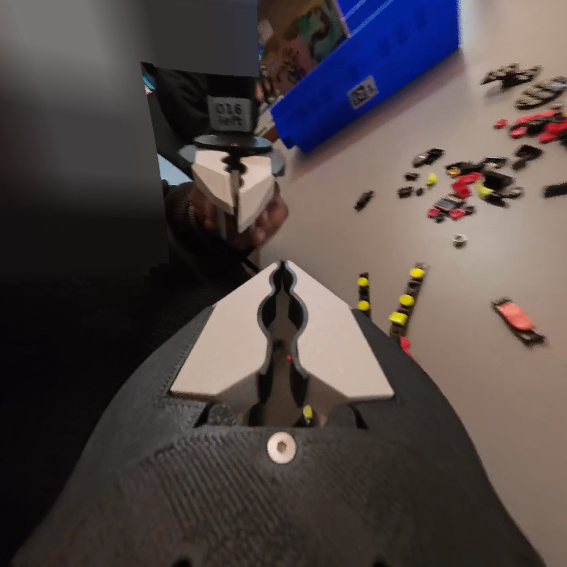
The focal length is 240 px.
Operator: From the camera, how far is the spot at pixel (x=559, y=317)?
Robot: 124 mm.
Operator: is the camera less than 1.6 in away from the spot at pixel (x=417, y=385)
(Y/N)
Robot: N.
